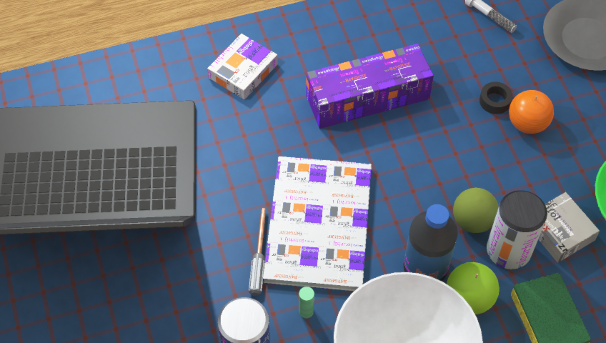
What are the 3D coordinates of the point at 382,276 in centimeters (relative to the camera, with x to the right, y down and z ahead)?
(11.0, 14.4, 144.6)

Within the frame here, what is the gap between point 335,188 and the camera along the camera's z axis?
62.43 inches

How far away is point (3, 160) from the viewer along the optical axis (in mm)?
1614

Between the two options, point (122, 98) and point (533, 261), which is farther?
point (122, 98)

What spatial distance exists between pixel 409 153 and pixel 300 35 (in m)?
0.290

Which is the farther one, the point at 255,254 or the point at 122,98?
the point at 122,98

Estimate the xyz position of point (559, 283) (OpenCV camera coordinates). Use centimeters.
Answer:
(36.3, 15.8, 148.7)

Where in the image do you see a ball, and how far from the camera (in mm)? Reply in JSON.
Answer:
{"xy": [475, 210], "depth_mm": 1512}

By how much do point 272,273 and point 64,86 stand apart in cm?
48.4

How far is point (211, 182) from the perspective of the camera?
1.608 metres

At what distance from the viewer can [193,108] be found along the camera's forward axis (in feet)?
5.465

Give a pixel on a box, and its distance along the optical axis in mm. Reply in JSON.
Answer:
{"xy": [566, 228], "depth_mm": 1533}

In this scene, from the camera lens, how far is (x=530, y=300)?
4.831 feet

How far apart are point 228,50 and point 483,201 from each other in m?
0.491

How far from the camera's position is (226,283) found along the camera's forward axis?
4.982 feet

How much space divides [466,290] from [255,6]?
59.31 inches

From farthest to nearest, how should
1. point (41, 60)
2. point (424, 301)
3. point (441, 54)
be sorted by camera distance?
point (41, 60) > point (441, 54) > point (424, 301)

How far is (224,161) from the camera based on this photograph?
162.8cm

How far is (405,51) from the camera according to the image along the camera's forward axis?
5.454ft
